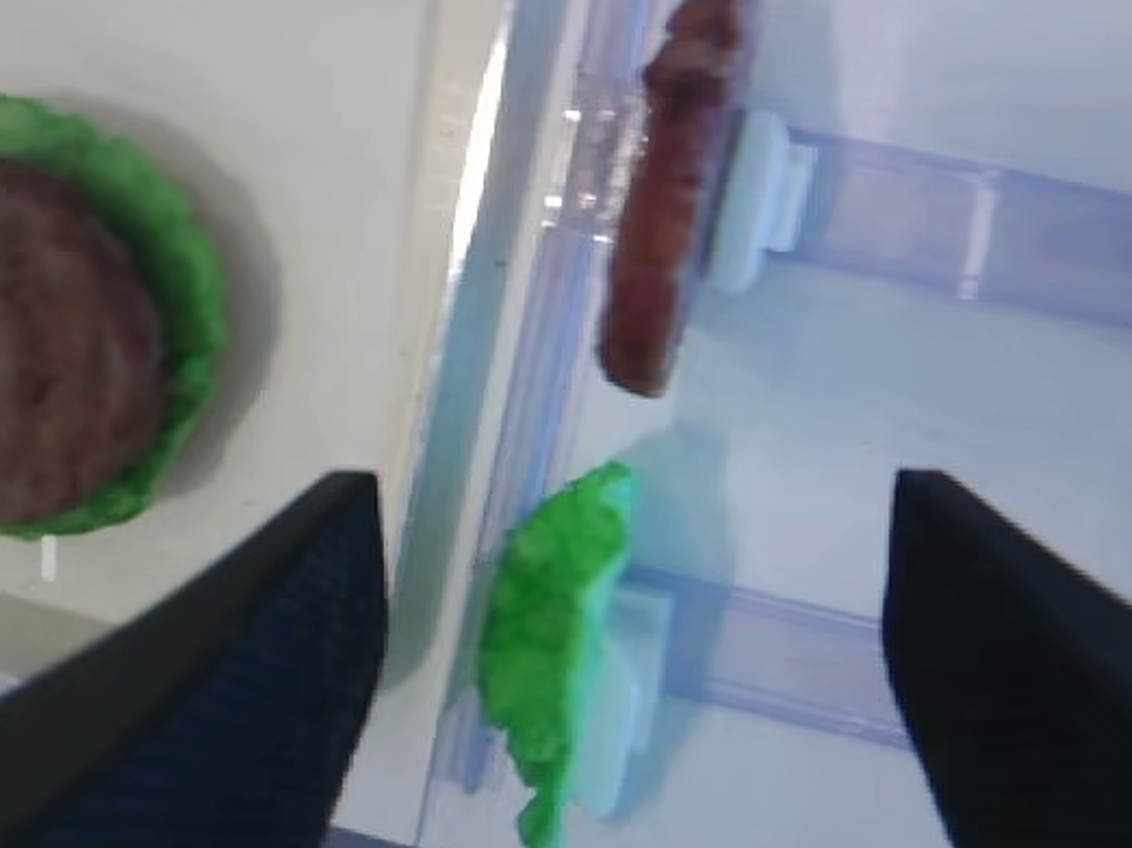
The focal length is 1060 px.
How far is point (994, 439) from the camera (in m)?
0.28
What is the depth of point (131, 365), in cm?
25.5
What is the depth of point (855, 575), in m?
0.29
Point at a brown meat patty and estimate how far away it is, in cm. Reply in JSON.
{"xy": [50, 361], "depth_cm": 25.1}
